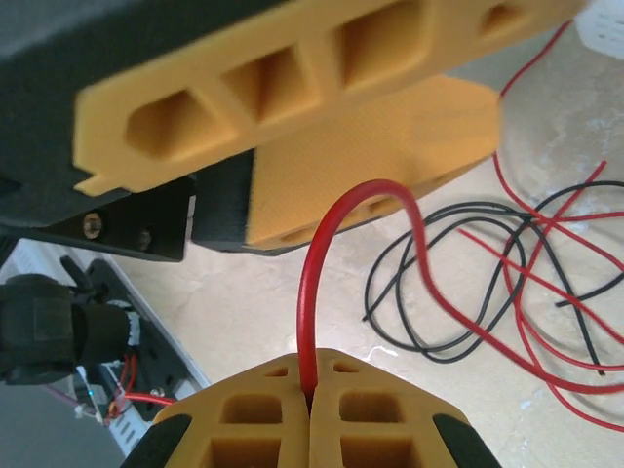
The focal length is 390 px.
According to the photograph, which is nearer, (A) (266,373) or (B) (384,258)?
(A) (266,373)

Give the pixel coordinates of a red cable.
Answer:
(322, 249)

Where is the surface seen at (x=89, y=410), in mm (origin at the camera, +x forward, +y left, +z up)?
(433, 251, -204)

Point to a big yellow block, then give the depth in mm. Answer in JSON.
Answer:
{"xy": [322, 78], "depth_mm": 37}

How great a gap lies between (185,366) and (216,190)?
0.345 m

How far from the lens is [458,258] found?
29.7 centimetres

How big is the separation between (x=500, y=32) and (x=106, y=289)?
19.58 inches

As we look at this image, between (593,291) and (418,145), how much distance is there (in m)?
0.246

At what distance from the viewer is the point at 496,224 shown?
0.941 feet

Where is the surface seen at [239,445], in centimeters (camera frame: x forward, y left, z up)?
(6.0, 1.1, -3.4)

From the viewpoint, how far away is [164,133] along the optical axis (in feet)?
0.147

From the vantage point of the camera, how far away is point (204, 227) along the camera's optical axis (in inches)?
3.89

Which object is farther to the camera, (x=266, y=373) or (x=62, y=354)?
(x=62, y=354)

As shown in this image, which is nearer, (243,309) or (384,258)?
(384,258)

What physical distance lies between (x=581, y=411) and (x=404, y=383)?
249mm

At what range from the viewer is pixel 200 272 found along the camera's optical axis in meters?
0.406

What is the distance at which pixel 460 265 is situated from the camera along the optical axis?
0.296 metres

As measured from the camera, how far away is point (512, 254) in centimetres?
28.1

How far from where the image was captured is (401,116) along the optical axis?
0.087 metres
